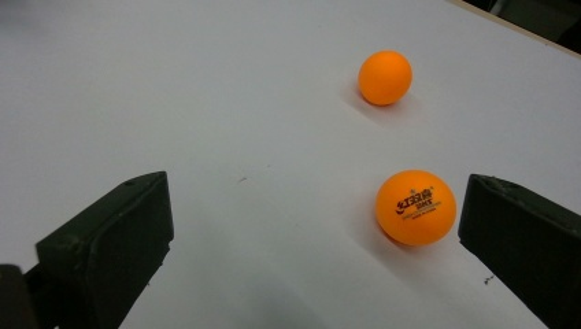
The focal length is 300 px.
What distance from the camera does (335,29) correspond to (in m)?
0.30

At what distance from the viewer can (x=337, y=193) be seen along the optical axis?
0.18 meters

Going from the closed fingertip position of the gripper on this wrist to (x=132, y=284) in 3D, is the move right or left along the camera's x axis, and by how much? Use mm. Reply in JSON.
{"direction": "left", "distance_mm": 45}

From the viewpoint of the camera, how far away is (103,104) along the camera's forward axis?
0.20 m

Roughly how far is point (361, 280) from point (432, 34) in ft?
0.96

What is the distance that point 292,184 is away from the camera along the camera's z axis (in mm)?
182

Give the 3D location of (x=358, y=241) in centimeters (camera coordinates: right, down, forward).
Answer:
(3.8, 4.3, 16.5)

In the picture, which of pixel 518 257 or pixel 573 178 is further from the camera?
pixel 573 178

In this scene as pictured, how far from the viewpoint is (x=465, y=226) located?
88 mm

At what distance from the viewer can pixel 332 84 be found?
247 millimetres

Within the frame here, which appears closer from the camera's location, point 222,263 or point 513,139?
point 222,263

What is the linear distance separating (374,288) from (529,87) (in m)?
0.27

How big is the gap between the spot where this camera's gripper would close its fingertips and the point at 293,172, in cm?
7.5

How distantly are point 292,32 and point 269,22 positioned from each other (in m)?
0.03

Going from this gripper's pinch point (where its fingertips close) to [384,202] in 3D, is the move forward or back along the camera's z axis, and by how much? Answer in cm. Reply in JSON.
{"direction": "forward", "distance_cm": 4.1}

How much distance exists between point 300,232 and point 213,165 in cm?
6.7

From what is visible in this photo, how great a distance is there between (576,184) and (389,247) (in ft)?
0.54

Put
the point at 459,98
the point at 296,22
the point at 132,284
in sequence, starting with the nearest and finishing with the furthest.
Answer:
the point at 132,284 → the point at 459,98 → the point at 296,22

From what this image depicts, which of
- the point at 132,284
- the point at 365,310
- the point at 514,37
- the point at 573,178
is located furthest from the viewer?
the point at 514,37

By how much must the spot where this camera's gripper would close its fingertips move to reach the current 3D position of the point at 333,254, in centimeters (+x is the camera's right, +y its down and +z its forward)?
(1.4, 4.1, 4.6)

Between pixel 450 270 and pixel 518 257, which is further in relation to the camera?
pixel 450 270

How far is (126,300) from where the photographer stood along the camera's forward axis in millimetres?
65

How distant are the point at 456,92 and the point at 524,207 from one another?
0.23 m

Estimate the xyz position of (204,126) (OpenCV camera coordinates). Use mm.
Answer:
(-57, -25, 200)

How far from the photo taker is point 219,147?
19.1cm

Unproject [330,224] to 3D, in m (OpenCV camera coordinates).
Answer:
(0.023, 0.034, 0.169)

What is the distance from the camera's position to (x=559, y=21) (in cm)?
72.7
